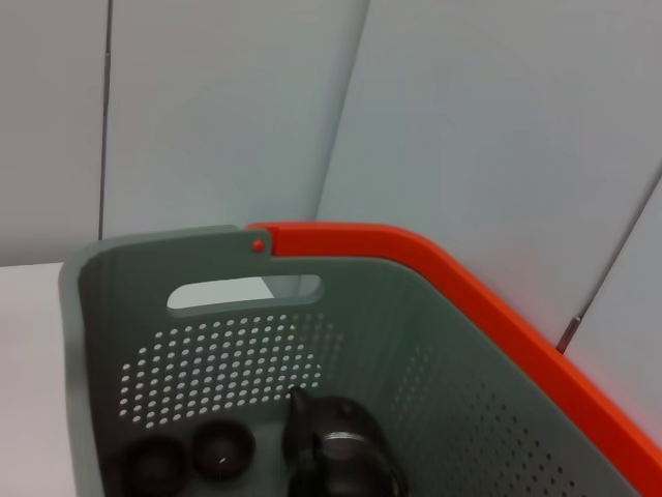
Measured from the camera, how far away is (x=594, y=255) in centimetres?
37.5

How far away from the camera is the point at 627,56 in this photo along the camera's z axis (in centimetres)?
35.3

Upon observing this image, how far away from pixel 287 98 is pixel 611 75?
0.36 m

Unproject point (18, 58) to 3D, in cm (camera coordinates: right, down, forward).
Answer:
(-26.8, -16.2, 53.1)

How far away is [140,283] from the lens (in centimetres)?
37.5

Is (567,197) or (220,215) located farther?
(220,215)

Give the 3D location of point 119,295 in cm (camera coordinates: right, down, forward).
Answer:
(-12.8, 2.6, 37.0)

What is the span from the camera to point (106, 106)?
0.58 meters

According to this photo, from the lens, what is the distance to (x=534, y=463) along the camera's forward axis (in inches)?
15.06

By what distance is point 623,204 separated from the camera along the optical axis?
0.36 meters

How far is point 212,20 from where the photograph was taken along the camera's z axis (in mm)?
577

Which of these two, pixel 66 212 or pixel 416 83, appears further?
pixel 66 212

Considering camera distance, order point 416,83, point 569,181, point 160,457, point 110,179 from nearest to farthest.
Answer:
point 569,181
point 160,457
point 416,83
point 110,179

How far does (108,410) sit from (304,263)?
0.527 feet

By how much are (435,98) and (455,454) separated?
0.28m

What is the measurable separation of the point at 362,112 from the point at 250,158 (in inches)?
5.27

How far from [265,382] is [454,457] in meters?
0.15

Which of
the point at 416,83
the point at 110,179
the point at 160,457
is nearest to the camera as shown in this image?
the point at 160,457

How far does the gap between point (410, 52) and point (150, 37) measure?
0.760 feet

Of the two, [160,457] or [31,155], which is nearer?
[160,457]

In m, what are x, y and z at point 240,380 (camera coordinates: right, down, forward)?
(-0.073, 0.097, 0.472)

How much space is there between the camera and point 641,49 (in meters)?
0.34

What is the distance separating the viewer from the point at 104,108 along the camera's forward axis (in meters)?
0.58
